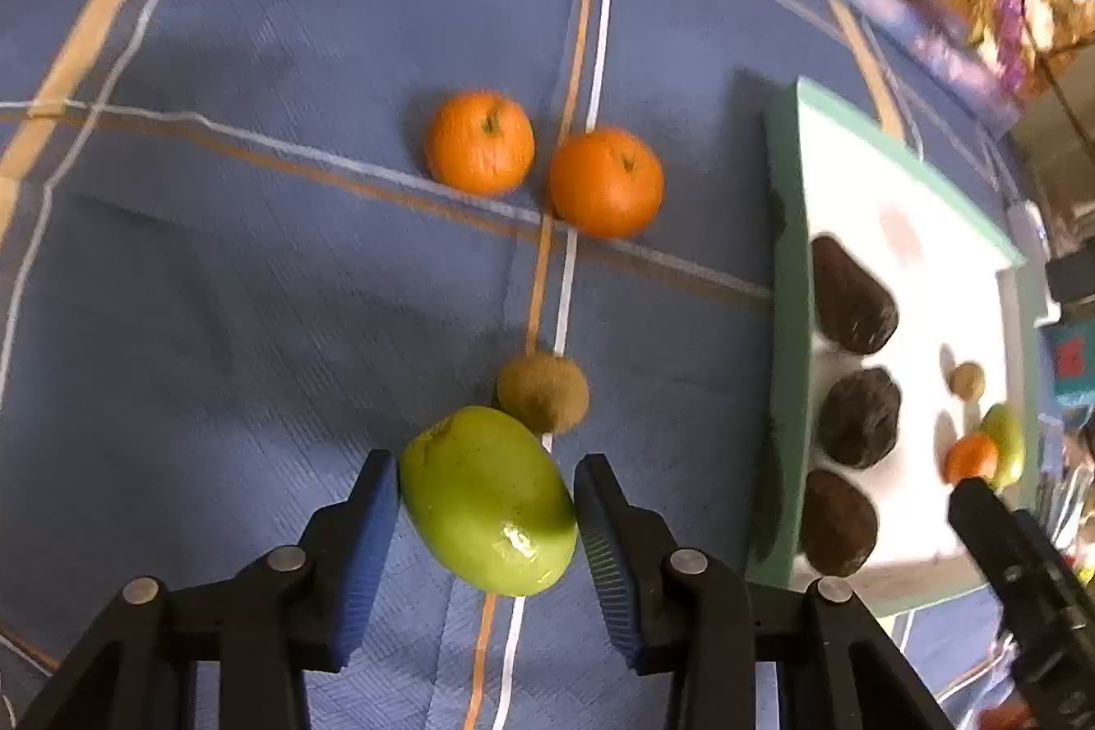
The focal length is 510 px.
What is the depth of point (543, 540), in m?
0.104
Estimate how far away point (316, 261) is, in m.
0.152
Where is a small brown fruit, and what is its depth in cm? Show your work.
Position in the image: (543, 391)
Endpoints: (496, 393), (589, 393)
Span in pixels = 589 − 496 = 93 px
Actual span ≈ 2.7 cm
Depth = focal length × actual span / span in pixels = 510 × 2.7 / 93 = 14.8 cm
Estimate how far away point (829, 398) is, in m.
0.163
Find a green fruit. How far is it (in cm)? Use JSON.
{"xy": [488, 503], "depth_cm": 10.3}
